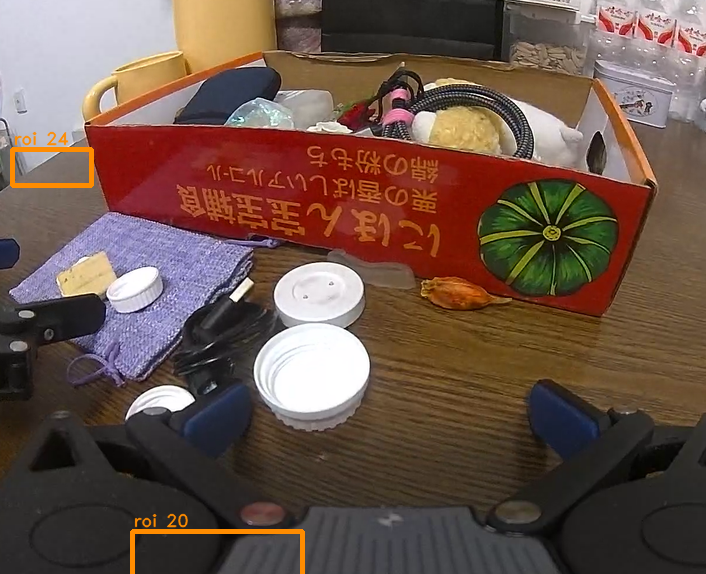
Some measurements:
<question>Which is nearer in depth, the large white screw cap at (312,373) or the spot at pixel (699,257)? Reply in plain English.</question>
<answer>Measured from the camera, the closer of the large white screw cap at (312,373) and the spot at pixel (699,257) is the large white screw cap at (312,373).</answer>
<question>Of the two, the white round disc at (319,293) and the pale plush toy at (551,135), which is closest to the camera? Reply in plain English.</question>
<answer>Measured from the camera, the closer of the white round disc at (319,293) and the pale plush toy at (551,135) is the white round disc.</answer>
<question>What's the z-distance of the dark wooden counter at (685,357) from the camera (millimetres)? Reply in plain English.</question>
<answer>Judging by eye, the dark wooden counter at (685,357) is 157 mm from the camera.</answer>
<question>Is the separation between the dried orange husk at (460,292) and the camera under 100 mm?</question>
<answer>no</answer>
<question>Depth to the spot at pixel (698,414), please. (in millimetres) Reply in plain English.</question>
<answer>From where the picture was taken, the spot at pixel (698,414) is about 133 mm away.</answer>
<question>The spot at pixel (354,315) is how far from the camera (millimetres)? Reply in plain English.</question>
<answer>The distance from the camera to the spot at pixel (354,315) is 186 mm.</answer>
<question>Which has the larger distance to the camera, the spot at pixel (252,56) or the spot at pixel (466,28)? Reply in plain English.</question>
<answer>Of the spot at pixel (252,56) and the spot at pixel (466,28), the camera is farther from the spot at pixel (466,28).</answer>
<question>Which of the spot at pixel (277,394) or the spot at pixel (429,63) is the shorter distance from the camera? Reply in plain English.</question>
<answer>Of the spot at pixel (277,394) and the spot at pixel (429,63), the lower depth value goes to the spot at pixel (277,394).</answer>
